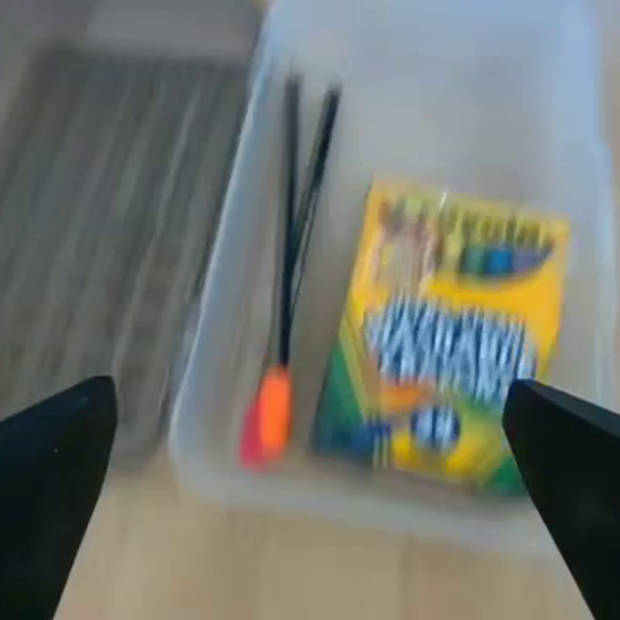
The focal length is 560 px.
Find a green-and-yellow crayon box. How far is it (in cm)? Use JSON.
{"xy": [453, 303], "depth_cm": 17.9}
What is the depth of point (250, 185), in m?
0.234
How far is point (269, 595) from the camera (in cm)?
18.6
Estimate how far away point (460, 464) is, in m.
0.163
